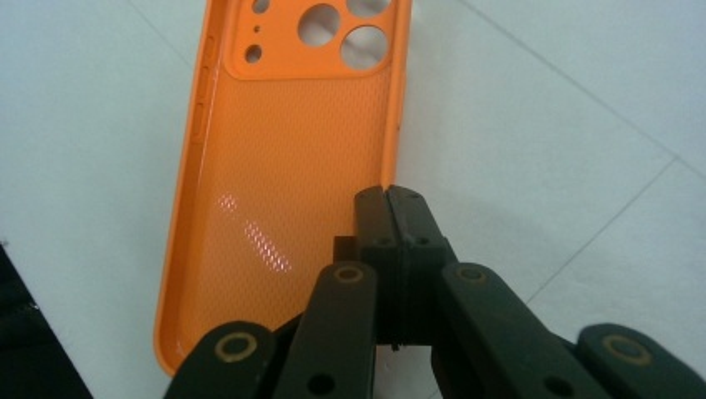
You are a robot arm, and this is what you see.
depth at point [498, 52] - 5.1in
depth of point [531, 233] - 4.6in
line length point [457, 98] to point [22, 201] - 7.3in
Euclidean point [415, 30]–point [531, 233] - 3.4in
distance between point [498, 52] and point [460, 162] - 1.7in
